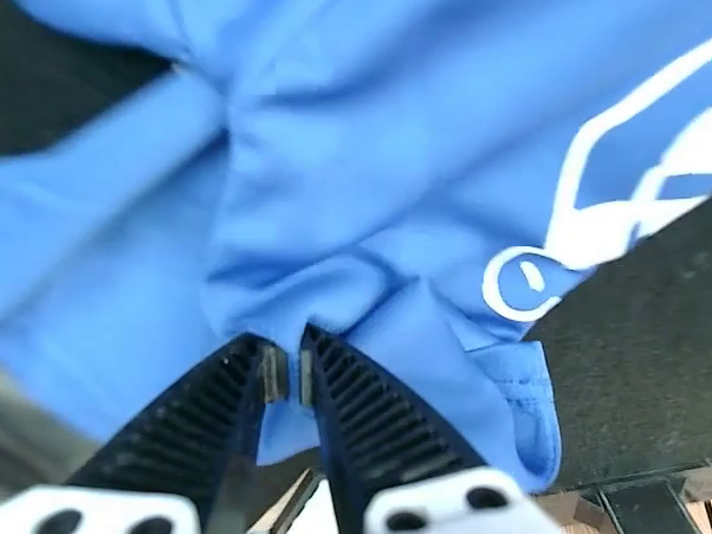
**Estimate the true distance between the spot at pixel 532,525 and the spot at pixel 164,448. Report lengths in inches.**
2.3 inches

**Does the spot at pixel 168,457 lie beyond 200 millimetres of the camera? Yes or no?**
no

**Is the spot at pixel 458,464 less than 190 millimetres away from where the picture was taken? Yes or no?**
yes

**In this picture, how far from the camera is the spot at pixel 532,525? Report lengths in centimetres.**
7.3 centimetres

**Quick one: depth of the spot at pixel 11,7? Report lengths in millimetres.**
133 millimetres

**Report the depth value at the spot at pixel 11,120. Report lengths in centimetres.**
14.9 centimetres

